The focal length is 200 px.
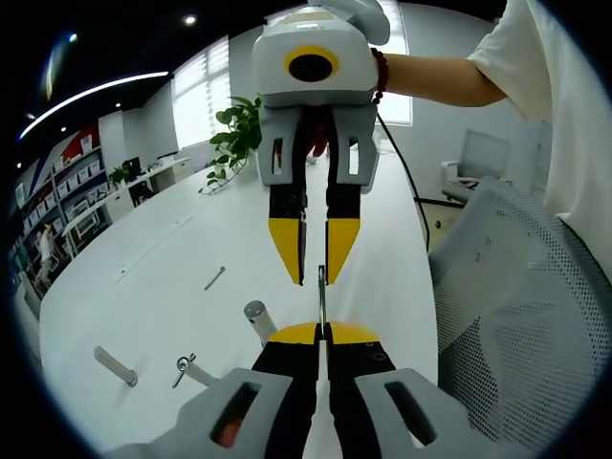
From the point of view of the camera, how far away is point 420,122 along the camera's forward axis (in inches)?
69.20

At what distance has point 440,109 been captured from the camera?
158.1cm

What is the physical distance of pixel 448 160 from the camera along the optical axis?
182.9cm

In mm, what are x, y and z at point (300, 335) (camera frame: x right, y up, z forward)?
(-10, -51, 92)

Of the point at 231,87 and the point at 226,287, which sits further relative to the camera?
the point at 231,87

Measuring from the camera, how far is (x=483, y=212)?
0.657 feet

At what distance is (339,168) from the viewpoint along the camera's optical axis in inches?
4.84

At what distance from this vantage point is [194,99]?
2.49 metres

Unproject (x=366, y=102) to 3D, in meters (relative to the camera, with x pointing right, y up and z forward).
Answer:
(0.032, 0.088, 0.113)

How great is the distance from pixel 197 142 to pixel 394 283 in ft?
12.95

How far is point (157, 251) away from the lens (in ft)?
1.16

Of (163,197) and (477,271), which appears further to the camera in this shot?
(163,197)

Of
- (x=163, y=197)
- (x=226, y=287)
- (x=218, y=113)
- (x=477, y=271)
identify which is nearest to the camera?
(x=477, y=271)

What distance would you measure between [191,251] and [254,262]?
15.6 cm

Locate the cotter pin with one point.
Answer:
[322, 299]

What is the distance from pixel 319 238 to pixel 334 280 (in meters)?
0.22

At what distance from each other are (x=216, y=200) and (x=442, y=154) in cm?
224.7

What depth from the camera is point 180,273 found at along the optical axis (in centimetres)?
28.9
